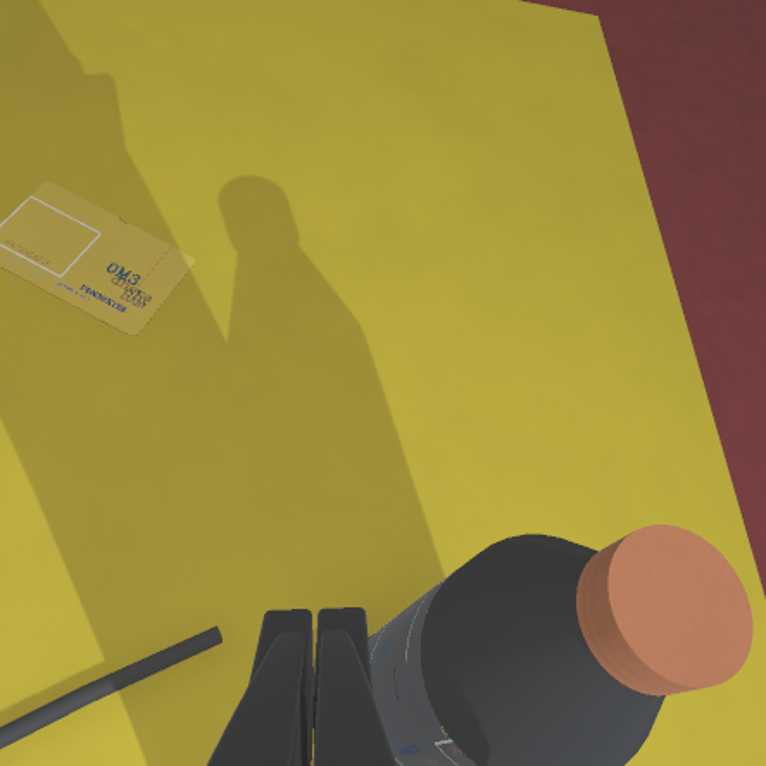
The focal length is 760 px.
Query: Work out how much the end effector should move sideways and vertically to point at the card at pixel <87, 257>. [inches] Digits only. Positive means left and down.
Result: [4.5, -3.2]
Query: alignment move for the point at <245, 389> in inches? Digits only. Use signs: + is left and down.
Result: [1.5, -0.8]
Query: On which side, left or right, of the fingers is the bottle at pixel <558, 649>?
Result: right
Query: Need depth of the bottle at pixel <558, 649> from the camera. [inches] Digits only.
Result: 6.3
